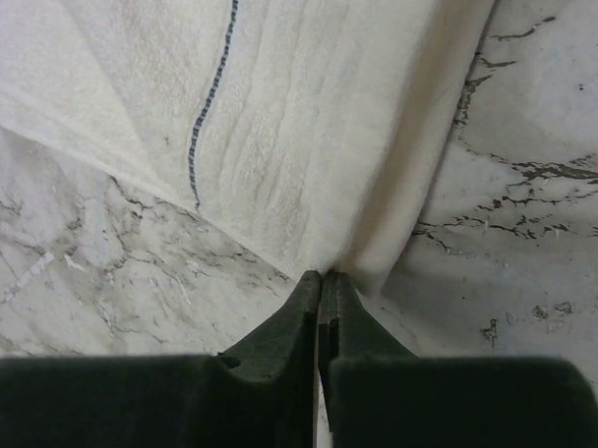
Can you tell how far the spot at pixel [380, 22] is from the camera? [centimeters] 12.0 centimeters
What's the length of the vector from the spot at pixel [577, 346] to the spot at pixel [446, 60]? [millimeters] 95 millimeters
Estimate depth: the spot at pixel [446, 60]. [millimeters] 114 millimeters
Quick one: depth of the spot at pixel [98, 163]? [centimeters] 21.1 centimeters
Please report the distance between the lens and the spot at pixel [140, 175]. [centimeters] 19.3 centimeters
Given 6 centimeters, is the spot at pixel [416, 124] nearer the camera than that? nope
